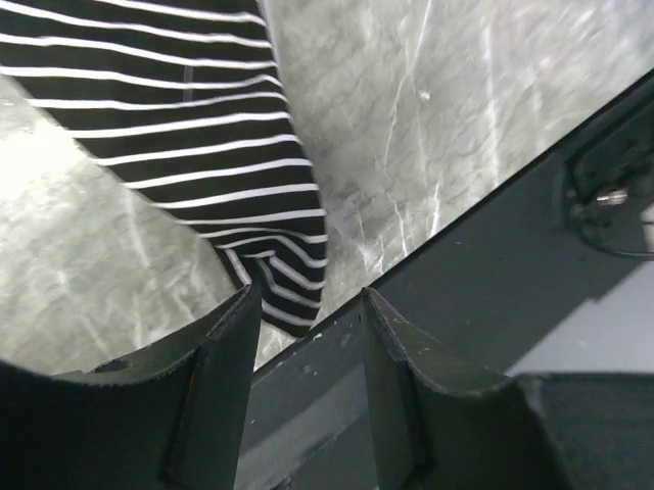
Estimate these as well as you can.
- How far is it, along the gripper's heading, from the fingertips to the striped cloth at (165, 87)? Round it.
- 7 cm
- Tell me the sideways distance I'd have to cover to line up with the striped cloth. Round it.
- 6 cm to the left
